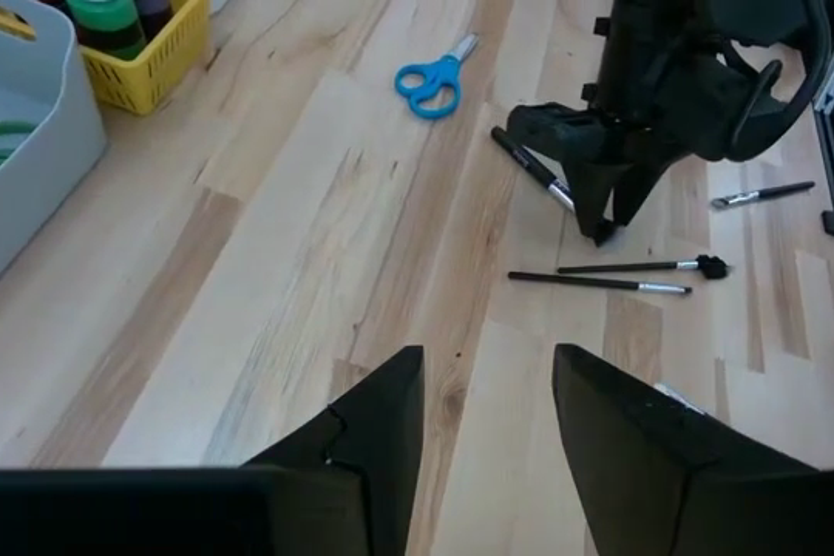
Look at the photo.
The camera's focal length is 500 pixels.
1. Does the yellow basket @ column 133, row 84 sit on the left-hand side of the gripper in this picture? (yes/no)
Yes.
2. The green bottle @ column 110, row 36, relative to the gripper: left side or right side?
Left.
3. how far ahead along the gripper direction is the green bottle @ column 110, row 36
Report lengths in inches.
9.1in.
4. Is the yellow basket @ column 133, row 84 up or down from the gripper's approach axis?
Up.
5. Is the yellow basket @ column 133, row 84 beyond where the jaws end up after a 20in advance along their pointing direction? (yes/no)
No.
